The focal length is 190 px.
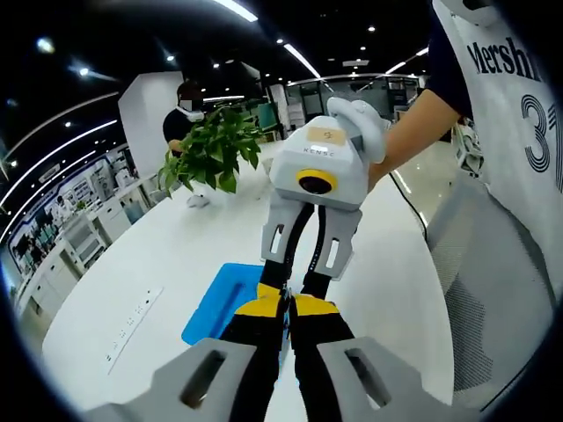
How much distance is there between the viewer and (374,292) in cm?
25.7

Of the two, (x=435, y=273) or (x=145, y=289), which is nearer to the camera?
(x=435, y=273)

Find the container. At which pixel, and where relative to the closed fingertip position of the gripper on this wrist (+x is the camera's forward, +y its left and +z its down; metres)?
(222,301), offset (0.170, 0.114, 0.101)

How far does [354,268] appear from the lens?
1.024 ft

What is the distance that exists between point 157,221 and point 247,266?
62.8 centimetres

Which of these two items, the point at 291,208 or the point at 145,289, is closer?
the point at 291,208

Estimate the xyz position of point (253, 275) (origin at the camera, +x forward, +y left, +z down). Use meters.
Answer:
(0.306, 0.054, 0.112)

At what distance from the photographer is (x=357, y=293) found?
26.6cm

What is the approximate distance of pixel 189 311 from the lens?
0.285 meters

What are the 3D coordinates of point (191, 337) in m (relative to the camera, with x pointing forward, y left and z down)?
(0.200, 0.138, 0.185)

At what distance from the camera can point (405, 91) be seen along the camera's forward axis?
3.945 m

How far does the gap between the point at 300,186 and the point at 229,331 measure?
0.342 ft

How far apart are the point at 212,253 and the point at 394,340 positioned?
428mm

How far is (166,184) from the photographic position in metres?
0.502

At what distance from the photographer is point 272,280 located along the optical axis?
0.495 feet

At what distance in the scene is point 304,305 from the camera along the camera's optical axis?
94mm

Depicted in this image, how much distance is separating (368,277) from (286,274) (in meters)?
0.205
